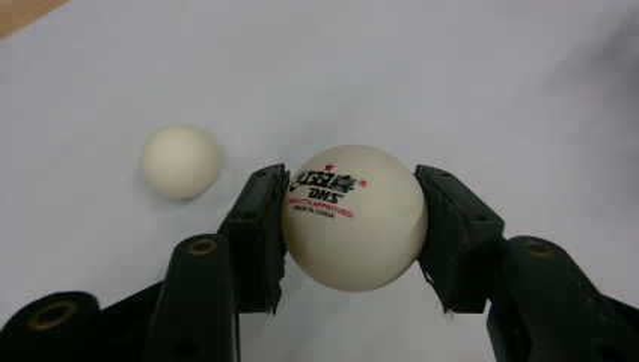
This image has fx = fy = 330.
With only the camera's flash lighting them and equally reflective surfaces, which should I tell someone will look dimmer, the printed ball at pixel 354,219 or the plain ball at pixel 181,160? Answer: the plain ball
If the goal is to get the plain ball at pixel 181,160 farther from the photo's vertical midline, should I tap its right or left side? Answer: right
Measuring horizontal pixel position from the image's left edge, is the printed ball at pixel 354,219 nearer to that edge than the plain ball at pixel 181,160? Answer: no
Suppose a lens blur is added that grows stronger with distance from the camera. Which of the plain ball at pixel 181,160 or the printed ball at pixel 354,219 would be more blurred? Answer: the plain ball
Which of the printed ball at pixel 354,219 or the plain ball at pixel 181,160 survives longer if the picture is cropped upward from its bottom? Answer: the plain ball
